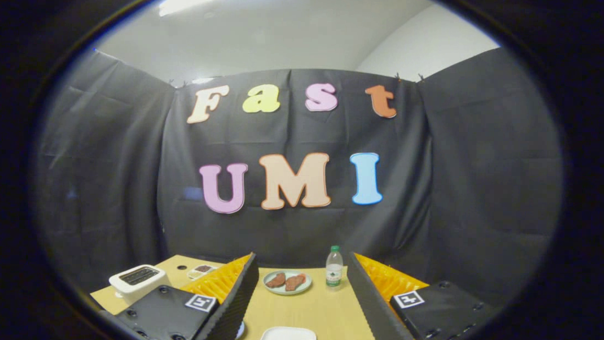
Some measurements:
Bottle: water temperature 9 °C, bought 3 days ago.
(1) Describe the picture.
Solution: A gripper with two black and yellow fingers faces a wooden table with a plate of brown food, a green-capped bottle and white containers, in front of dark curtains with colourful letters reading "Fast UMI".
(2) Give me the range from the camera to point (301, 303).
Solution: 46.0 cm
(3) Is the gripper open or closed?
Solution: The gripper is open.
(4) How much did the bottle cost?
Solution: Can't tell from the photo.
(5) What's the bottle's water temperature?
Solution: The bottle's water temperature is 9 °C.
